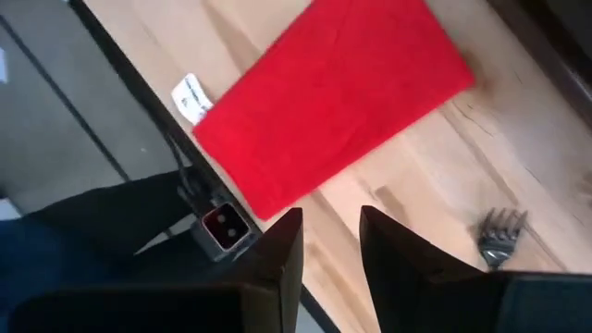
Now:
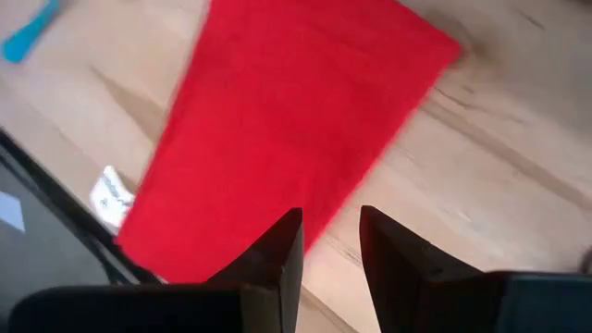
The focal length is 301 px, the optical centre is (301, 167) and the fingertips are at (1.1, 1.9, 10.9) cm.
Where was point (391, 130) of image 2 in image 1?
[419, 114]
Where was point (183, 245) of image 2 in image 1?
[244, 150]
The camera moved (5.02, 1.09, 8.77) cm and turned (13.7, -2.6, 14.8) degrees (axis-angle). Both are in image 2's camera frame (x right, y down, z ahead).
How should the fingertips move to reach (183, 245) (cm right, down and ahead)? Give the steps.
Same point in image 1: (244, 150)
Lens distortion: small
With the camera's turn undone = (244, 150) rotated by (-13.7, 2.6, -14.8) degrees = (264, 235)
Disparity in x = 264 - 183 = 81 px
Pixels from centre = 264 - 301 = -37 px
Depth = (focal length * move right - pixels from centre * move ahead) / disparity = (301 * 5.02 - (-37) * 8.77) / 81 = (1511.02 - (-324.49)) / 81 = 1835.51 / 81 = 22.7 cm
Right of the camera = (x - centre x) * depth / focal length = (183 - 301) * 22.7 / 301 = -8.9 cm
Down from the camera = (y - centre y) * depth / focal length = (245 - 167) * 22.7 / 301 = 5.9 cm
Offset = (right, down, depth) - fingertips = (-8.9, 5.9, 22.7) - (1.1, 1.9, 10.9) = (-10.0, 4.0, 11.8) cm
Is that point where the fingertips would close? no
